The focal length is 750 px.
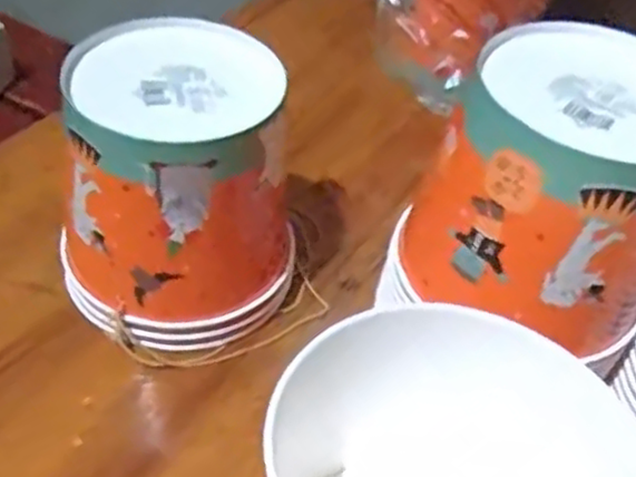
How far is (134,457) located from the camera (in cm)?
44.2

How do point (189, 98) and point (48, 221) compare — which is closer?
point (189, 98)

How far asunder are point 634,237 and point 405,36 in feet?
1.283

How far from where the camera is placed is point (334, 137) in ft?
2.266

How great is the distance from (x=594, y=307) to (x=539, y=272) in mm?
44

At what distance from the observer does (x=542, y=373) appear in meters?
0.365

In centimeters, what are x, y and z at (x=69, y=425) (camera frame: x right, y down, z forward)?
(-15.8, 11.8, 45.1)

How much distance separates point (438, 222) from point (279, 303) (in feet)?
0.441

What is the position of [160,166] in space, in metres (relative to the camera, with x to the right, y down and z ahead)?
(-0.087, -0.038, 0.409)

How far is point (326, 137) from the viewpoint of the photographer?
26.97 inches

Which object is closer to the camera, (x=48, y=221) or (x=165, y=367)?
(x=165, y=367)

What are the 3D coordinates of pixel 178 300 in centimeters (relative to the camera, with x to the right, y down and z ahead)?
(-9.0, 4.1, 46.8)

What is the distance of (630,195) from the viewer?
378mm

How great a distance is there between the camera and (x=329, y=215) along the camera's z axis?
61.5 cm

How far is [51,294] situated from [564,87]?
0.353m

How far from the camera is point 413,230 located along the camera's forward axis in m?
0.488

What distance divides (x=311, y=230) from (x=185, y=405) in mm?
187

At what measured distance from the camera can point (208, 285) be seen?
0.465 metres

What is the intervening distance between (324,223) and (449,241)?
0.176m

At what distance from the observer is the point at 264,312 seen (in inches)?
20.22
